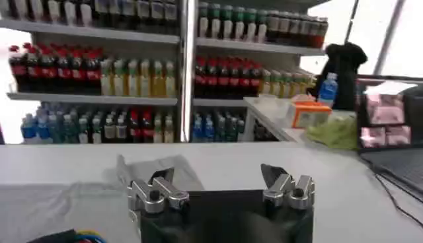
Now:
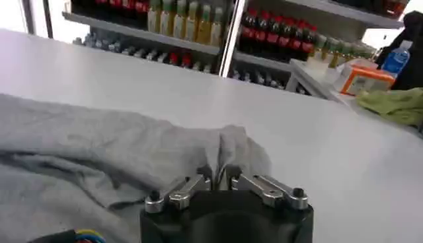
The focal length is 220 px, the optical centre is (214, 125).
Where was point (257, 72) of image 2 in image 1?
[217, 112]
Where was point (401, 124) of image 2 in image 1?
[345, 150]
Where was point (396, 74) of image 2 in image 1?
[331, 100]
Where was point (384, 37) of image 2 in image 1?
[316, 63]
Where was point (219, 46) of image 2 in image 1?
[176, 97]
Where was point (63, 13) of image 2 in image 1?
[9, 94]
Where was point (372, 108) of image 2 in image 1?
[319, 140]
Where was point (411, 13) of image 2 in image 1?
[330, 46]
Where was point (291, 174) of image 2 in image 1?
out of view
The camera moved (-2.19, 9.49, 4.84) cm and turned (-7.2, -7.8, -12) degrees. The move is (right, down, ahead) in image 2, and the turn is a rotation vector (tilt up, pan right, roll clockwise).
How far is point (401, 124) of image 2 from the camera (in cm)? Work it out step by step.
Same point in image 1: (345, 150)
Lens distortion: small
With the camera's turn undone = (345, 150) rotated by (7.2, 7.8, 12) degrees = (381, 156)
Shift in y = 156 − 124 = 32 px
Pixels from centre = 156 − 125 = 31 px
Depth = (focal length × move down − pixels from centre × move ahead) / shift = (220 × 9.49 − 31 × 4.84) / 32 = (2087.8 − 150.04) / 32 = 1937.76 / 32 = 60.6 cm
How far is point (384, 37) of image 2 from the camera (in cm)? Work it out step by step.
Same point in image 1: (316, 63)
Lens distortion: small
With the camera's turn undone = (316, 63) rotated by (7.2, 7.8, 12) degrees = (376, 55)
Shift in y = 55 − 37 = 18 px
Pixels from centre = 55 − 125 = -70 px
Depth = (focal length × move down − pixels from centre × move ahead) / shift = (220 × 9.49 − (-70) × 4.84) / 18 = (2087.8 − (-338.8)) / 18 = 2426.6 / 18 = 134.8 cm
